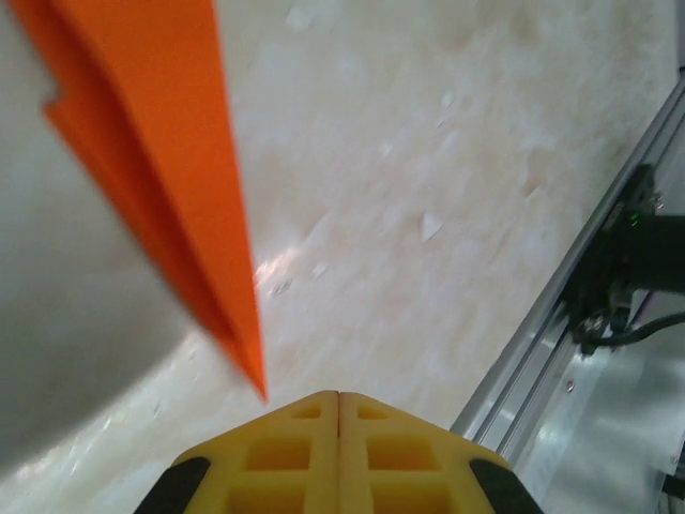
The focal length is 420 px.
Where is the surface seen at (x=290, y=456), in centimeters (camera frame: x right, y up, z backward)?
(-0.8, -3.4, -7.3)

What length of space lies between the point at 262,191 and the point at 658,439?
0.673 metres

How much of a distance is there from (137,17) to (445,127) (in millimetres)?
131

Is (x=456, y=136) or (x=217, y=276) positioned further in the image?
(x=456, y=136)

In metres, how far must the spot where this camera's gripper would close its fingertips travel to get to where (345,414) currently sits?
0.016

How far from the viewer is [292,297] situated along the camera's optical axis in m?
0.141

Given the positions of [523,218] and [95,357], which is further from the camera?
[523,218]

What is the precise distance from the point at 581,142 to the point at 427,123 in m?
0.179

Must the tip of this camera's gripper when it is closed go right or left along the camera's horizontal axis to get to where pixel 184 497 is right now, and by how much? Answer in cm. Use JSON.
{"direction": "left", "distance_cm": 2.1}

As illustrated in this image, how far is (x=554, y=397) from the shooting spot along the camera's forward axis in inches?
11.82

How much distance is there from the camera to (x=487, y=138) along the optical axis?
21.2 centimetres

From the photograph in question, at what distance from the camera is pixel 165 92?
10.5 centimetres

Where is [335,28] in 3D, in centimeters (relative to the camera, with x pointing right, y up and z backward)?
(0.0, 7.9, -14.3)

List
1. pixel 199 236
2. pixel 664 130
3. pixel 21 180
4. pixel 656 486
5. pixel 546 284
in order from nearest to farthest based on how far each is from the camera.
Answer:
pixel 21 180
pixel 199 236
pixel 546 284
pixel 664 130
pixel 656 486

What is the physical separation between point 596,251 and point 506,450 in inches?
6.53

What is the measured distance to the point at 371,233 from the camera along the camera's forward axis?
163mm

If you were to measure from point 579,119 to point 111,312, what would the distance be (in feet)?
1.018

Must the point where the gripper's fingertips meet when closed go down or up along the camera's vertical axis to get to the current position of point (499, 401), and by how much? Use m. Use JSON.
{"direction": "down", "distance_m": 0.048}

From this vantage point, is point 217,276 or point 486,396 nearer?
point 217,276

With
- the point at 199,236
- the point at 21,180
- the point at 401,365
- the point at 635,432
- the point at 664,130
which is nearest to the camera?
the point at 21,180

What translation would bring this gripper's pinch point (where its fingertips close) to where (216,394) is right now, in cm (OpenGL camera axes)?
(-3.6, -0.6, -3.2)

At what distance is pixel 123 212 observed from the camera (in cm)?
10.4

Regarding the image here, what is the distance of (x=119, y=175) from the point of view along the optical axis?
3.98 inches

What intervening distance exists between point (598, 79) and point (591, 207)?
3.66 inches

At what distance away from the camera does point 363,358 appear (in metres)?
0.166

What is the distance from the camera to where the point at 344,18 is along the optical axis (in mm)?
144

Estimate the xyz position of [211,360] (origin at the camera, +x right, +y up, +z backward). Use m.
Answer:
(-0.036, -0.029, -0.123)
